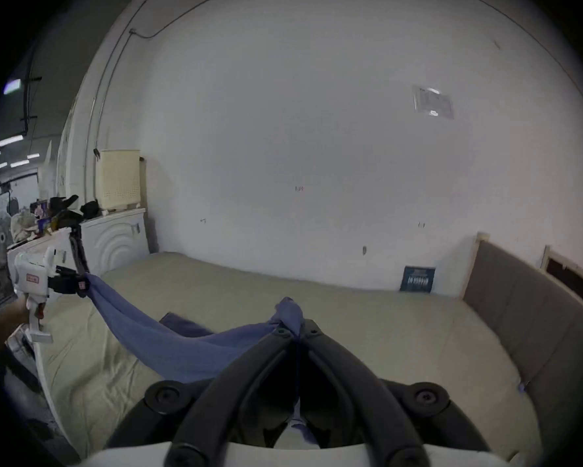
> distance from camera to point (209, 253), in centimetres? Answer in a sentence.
Point (209, 253) sits 116 centimetres from the camera.
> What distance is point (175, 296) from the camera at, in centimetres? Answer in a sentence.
In camera coordinates, point (175, 296) has a depth of 71 centimetres.
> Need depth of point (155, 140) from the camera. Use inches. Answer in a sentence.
The distance from the camera to point (155, 140) is 46 inches.
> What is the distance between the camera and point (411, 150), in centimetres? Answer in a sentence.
Point (411, 150) sits 68 centimetres from the camera.
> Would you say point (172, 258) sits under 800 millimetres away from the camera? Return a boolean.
False
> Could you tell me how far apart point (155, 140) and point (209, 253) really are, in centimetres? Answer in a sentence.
Taking depth into account, point (155, 140) and point (209, 253) are 108 centimetres apart.
